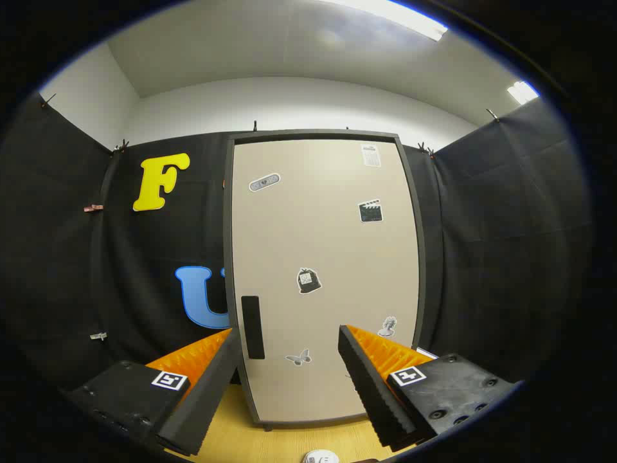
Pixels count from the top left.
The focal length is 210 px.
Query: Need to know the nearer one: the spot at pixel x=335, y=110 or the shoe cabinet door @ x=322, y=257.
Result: The shoe cabinet door @ x=322, y=257
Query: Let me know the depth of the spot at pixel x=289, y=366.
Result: ~30.1 centimeters
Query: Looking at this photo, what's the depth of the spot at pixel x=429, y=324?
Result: ~89.0 centimeters
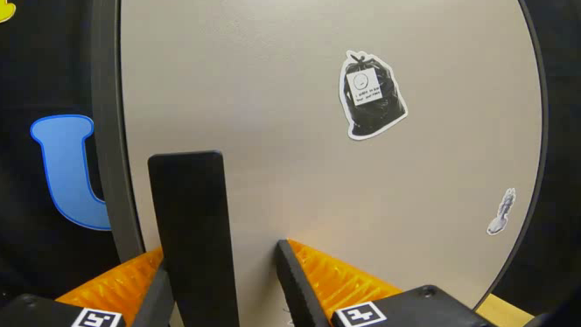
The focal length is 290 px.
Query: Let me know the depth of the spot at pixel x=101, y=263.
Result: ~51.2 centimeters
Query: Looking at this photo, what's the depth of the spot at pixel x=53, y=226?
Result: ~45.7 centimeters
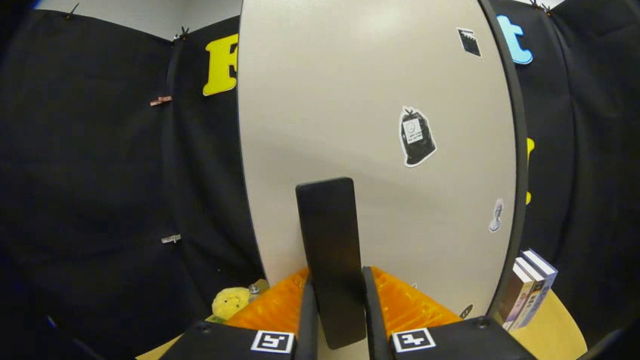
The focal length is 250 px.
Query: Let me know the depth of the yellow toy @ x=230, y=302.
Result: ~63.3 centimeters
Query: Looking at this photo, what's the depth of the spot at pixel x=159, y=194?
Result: ~86.3 centimeters
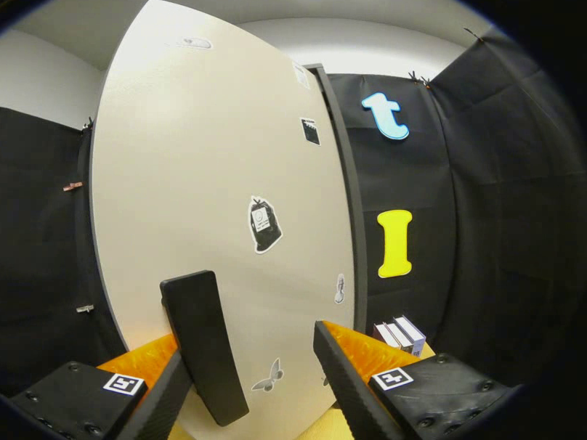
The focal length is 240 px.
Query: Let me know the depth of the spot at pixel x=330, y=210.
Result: ~30.1 centimeters
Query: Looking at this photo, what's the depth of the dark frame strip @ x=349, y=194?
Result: ~35.8 centimeters
